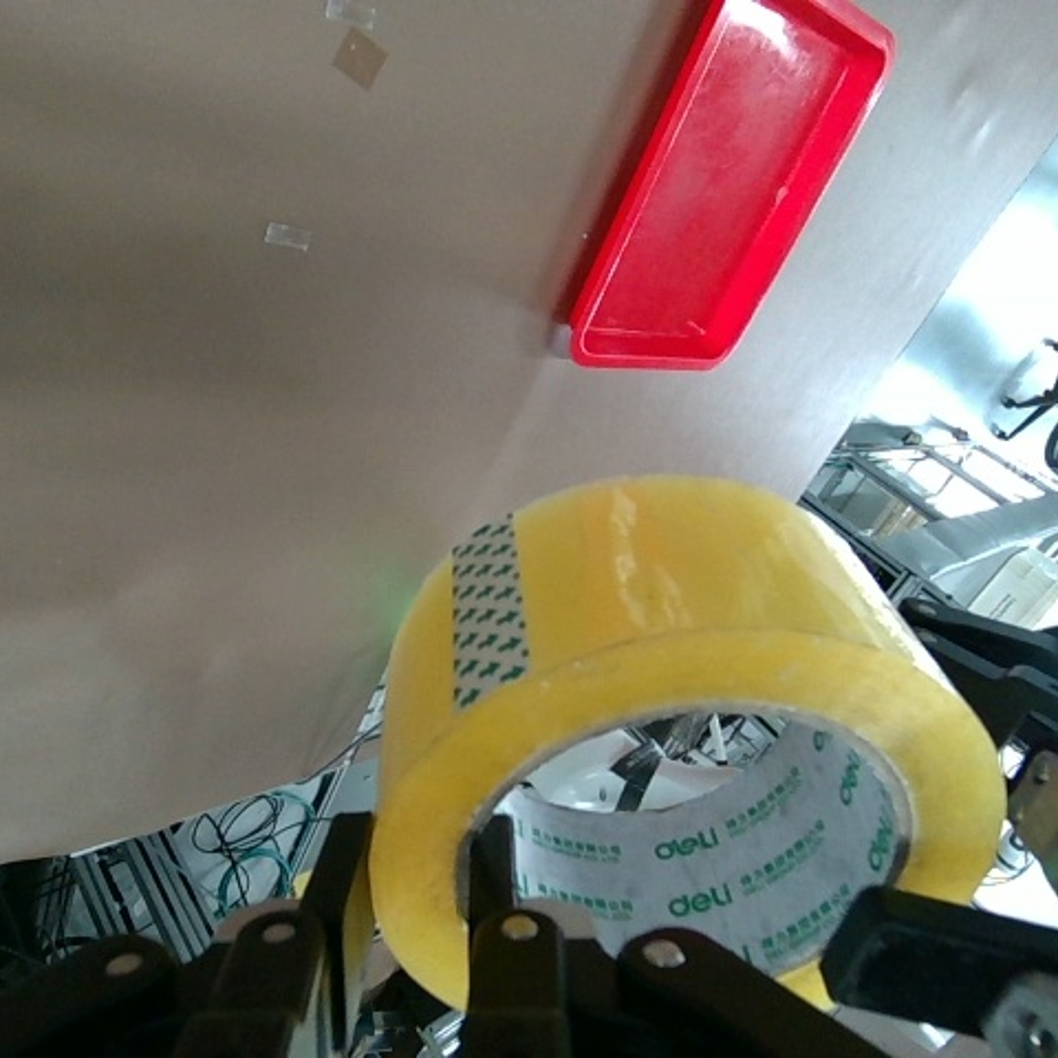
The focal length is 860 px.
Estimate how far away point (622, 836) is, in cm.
19.8
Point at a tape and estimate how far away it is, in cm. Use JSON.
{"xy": [638, 600], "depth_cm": 12.5}
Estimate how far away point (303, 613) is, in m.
0.815
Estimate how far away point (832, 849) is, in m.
0.168
